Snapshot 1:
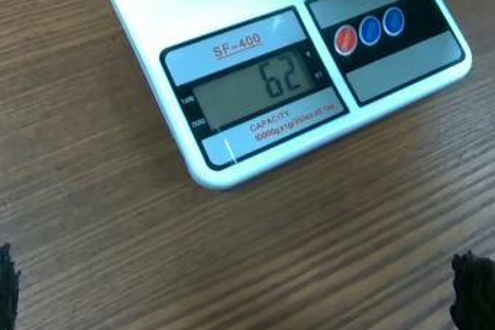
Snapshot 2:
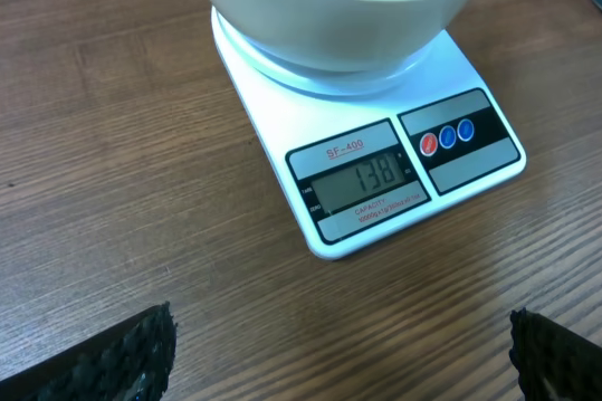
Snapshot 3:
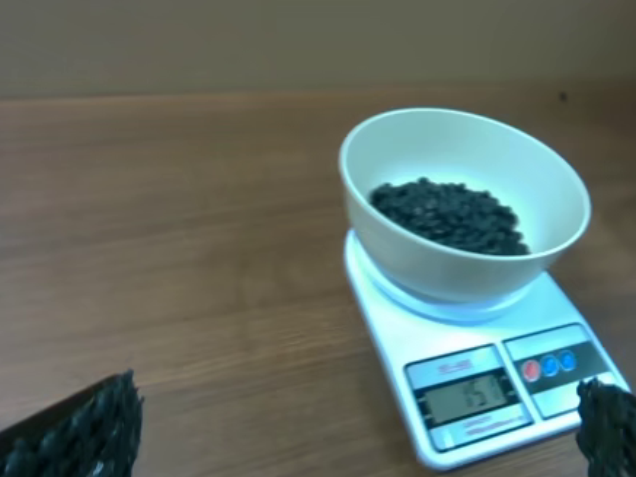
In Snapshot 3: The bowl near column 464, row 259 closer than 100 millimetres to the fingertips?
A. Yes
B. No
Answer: B
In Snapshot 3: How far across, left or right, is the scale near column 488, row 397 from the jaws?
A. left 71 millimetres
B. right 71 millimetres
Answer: B
